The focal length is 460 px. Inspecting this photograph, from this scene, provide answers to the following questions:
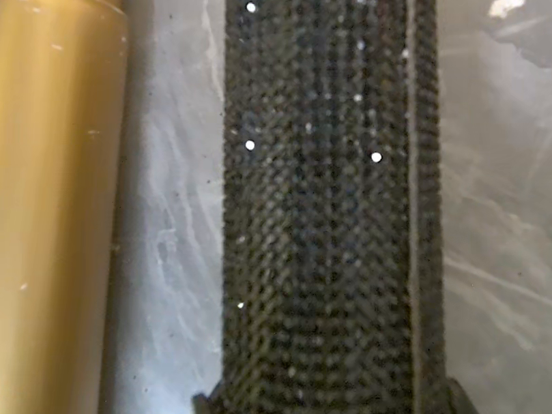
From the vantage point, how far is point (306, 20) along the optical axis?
0.240ft

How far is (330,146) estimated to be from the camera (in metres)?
0.073

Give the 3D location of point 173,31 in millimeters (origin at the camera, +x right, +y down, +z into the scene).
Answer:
(-27, -44, 121)

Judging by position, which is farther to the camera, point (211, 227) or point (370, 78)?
point (211, 227)

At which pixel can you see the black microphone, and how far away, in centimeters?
(334, 155), 7.3 centimeters

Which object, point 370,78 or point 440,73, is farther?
point 440,73

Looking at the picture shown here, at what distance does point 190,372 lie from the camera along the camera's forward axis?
12.2 centimetres

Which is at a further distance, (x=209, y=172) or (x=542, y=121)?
(x=209, y=172)

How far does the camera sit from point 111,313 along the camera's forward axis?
0.129 metres

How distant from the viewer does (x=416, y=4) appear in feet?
0.248

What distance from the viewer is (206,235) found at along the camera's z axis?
0.120 metres

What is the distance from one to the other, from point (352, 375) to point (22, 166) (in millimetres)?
75

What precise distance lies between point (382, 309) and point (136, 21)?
0.097m

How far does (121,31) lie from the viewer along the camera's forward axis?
10.9 centimetres

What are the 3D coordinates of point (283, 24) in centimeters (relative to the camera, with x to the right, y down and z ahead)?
(0.2, -2.9, 7.5)

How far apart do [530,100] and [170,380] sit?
0.348ft

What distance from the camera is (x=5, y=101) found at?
0.100m

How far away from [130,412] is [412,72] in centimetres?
10.5
